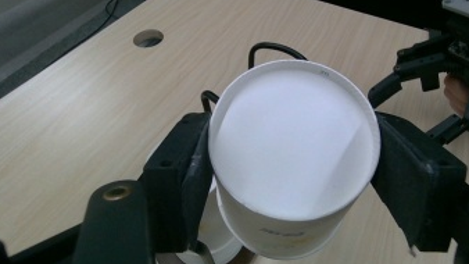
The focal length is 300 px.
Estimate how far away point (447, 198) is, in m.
0.069
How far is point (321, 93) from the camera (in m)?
0.096
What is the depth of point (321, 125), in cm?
9.2
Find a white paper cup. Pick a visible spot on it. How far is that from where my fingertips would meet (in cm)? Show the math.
Where the fingertips would meet: at (288, 135), depth: about 11.4 cm
White paper cup: at (296, 139), depth: about 9.0 cm
Forward = object depth - fingertip depth = 9.0 - 11.4 = -2.4 cm
Right of the fingertips: about 0.0 cm
Down from the fingertips: about 0.0 cm
Straight-line distance = sqrt(forward^2 + right^2 + down^2) = sqrt((-2.4)^2 + 0.0^2 + 0.0^2) = 2.4 cm
